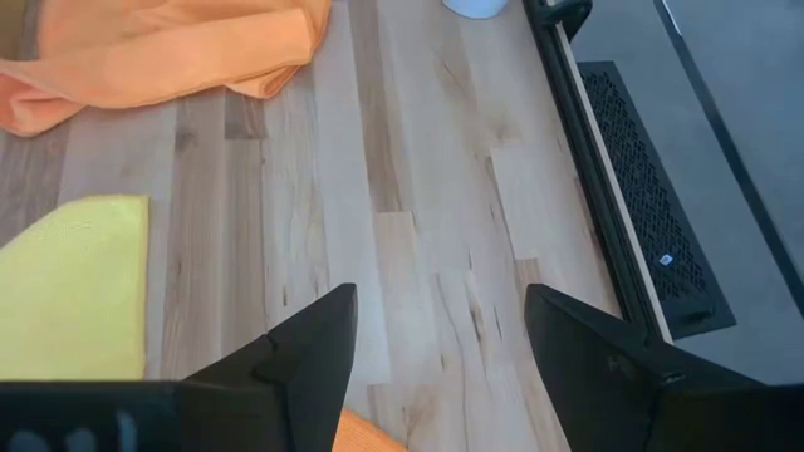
Along the gripper's forward direction, how far do the fingertips have left to the cloth at 132,52?
1. 202 mm 2. 308 mm
2
Does the cloth at 132,52 lie on the left-hand or right-hand side of the gripper?
1. left 2. right
1
Where is the cloth at 132,52 vertically relative to where my hand is pointing, in the wrist camera image?
1. up: 77 mm 2. down: 77 mm
1
